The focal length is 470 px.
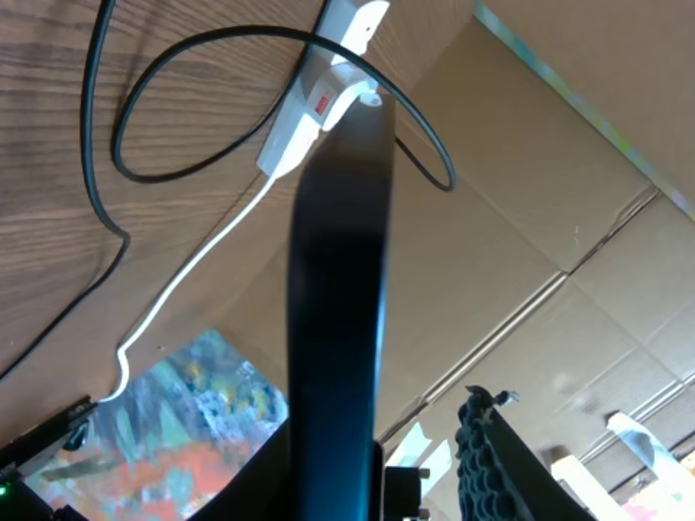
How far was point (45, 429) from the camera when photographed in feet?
1.883

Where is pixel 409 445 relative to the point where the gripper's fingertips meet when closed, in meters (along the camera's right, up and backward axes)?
(0.127, -0.361, -0.903)

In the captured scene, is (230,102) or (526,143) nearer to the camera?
(230,102)

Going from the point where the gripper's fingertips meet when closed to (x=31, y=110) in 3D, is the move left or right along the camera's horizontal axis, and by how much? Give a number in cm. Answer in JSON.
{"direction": "left", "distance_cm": 14.9}

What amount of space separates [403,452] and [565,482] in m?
0.336

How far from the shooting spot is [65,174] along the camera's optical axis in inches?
10.77

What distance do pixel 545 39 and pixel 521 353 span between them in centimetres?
55.8

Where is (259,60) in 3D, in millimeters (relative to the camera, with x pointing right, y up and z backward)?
(-63, 147, -348)

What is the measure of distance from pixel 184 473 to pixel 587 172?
1112 millimetres

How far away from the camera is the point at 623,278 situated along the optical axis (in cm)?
82.4

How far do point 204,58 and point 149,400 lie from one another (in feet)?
3.340

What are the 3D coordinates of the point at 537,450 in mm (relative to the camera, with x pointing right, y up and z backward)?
(388, -388, -930)

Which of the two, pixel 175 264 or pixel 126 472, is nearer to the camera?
pixel 175 264

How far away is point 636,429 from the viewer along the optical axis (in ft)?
2.854

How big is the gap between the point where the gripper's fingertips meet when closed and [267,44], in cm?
31.4

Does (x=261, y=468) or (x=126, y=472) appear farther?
(x=126, y=472)

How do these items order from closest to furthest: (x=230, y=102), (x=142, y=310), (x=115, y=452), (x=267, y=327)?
(x=230, y=102) < (x=142, y=310) < (x=267, y=327) < (x=115, y=452)

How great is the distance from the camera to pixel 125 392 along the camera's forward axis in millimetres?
1130

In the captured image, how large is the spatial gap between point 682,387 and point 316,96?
34.24 inches

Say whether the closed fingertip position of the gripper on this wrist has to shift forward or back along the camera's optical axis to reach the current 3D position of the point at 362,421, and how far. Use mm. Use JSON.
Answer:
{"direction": "back", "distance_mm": 34}

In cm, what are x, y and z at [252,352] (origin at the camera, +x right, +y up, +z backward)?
(-20.6, -20.1, -104.8)

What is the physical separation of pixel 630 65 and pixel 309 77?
393 millimetres

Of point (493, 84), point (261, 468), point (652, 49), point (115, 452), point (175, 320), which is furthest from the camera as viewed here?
point (115, 452)

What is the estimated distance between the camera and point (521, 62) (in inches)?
31.47

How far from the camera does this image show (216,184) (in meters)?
0.457

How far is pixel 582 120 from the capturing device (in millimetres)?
792

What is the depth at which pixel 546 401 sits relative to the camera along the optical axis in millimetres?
904
